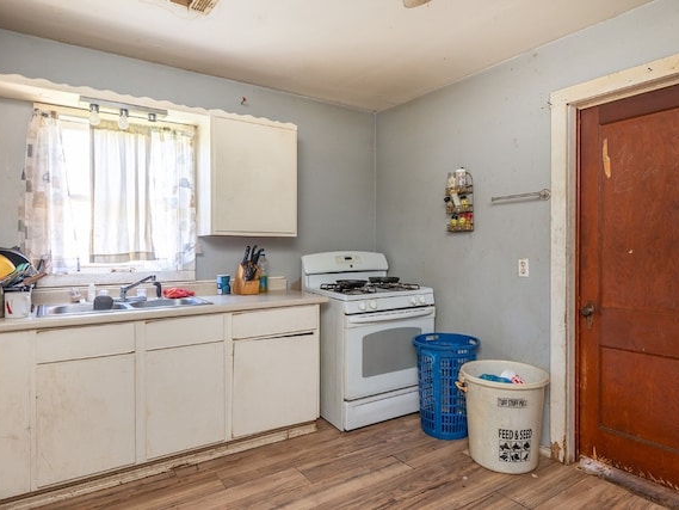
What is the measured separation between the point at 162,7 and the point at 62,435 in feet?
6.96

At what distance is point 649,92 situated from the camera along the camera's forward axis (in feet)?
6.78

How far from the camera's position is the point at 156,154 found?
2855 mm

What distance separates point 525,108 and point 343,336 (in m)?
1.81

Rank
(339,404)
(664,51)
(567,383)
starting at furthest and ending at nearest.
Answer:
(339,404), (567,383), (664,51)

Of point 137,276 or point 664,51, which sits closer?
point 664,51

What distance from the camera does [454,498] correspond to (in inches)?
80.2

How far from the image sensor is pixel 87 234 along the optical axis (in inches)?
104

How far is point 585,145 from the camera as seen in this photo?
2325 millimetres

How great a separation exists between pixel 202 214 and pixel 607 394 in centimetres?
268

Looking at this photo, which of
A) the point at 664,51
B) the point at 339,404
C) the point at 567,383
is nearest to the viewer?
the point at 664,51

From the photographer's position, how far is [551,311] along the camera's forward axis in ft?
7.91

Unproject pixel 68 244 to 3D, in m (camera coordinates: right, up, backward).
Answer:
(-1.62, 0.06, -2.57)

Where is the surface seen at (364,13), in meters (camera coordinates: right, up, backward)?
(0.13, 1.24, -2.19)

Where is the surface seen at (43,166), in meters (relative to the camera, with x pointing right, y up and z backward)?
(-1.71, 0.51, -2.49)

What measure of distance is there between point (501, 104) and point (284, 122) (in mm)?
1569

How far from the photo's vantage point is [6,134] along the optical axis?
2.39 m

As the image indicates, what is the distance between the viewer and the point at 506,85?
267 centimetres

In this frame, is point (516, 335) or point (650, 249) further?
point (516, 335)

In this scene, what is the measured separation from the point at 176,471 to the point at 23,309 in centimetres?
113

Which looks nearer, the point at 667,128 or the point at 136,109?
the point at 667,128

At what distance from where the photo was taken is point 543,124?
96.4 inches

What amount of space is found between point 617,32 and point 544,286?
137 centimetres
